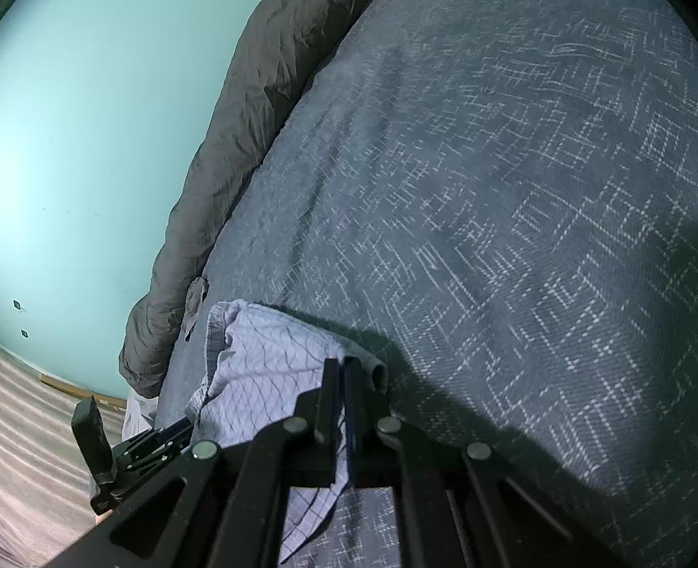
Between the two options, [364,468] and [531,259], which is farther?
[531,259]

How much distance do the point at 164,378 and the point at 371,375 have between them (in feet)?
4.072

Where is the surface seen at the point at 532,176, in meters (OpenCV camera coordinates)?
(0.076, -0.045, 0.095)

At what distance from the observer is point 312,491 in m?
0.133

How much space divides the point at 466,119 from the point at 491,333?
0.126 meters

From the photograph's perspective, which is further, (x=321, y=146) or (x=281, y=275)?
(x=321, y=146)

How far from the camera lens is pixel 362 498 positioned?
0.109 metres

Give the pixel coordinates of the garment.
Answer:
(265,360)

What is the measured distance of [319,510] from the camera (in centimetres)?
12.2

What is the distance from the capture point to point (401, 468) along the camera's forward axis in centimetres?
6.1

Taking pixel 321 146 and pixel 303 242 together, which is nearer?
pixel 303 242

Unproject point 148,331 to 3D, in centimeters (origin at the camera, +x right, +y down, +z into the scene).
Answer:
(-76.2, 17.6, 89.6)

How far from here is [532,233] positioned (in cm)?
9.2

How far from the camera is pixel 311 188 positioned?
0.314 m

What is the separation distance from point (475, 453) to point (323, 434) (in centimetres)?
4.5

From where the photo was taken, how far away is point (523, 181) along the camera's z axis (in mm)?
100

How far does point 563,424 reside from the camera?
0.200 ft

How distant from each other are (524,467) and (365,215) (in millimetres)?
176

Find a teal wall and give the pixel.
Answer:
(82,158)
